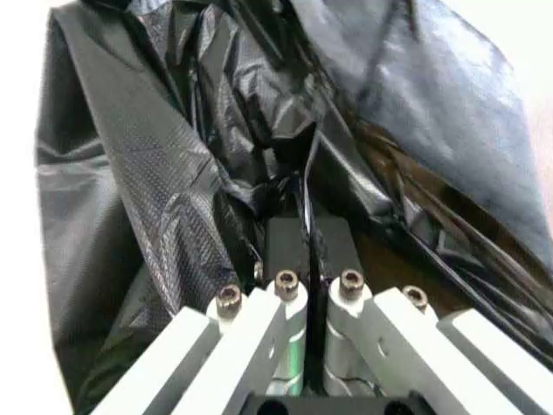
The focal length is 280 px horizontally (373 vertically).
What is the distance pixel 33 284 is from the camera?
0.247 meters

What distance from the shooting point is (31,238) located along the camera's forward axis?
9.24 inches

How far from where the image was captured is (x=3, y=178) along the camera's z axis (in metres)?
0.210

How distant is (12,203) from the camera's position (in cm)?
21.8
